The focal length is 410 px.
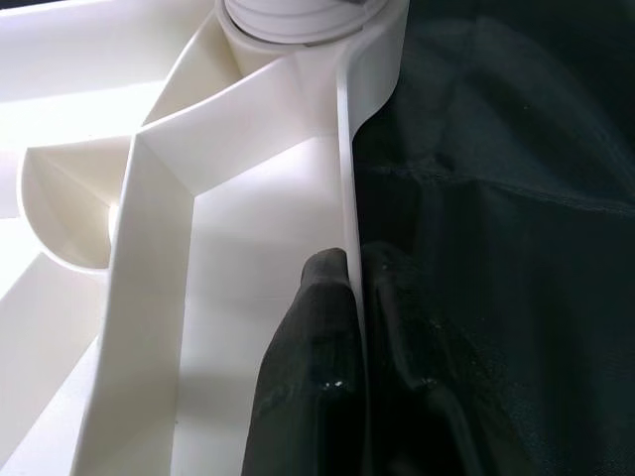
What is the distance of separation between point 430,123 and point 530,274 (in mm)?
59

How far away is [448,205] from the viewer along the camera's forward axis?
0.120m

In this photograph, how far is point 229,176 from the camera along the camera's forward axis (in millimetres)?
150

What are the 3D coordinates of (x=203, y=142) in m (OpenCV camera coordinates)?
(-0.039, -0.032, 0.133)

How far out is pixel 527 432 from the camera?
0.092m

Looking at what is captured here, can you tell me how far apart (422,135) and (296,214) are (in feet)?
0.162

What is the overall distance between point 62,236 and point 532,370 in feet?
0.462

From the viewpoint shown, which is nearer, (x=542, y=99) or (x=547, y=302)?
(x=547, y=302)

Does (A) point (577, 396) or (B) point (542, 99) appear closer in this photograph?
(A) point (577, 396)

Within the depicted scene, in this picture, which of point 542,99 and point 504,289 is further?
point 542,99

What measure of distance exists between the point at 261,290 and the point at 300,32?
0.251 ft

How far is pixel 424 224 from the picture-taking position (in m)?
0.119

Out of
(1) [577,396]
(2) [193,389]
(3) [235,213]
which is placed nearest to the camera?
(1) [577,396]

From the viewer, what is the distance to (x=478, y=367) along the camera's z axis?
0.197 feet

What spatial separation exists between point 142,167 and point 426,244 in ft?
0.293

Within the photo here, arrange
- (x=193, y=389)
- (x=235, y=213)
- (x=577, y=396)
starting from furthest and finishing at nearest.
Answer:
(x=235, y=213)
(x=193, y=389)
(x=577, y=396)

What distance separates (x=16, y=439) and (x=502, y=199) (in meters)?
0.159

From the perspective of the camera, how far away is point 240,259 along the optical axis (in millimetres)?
132

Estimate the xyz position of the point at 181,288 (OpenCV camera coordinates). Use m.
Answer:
(-0.045, 0.016, 0.130)

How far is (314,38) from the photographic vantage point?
4.49 inches

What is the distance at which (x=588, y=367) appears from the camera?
0.094 meters

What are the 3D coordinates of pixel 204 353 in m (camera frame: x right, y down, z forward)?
(-0.035, 0.035, 0.119)

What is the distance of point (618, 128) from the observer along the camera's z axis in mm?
120
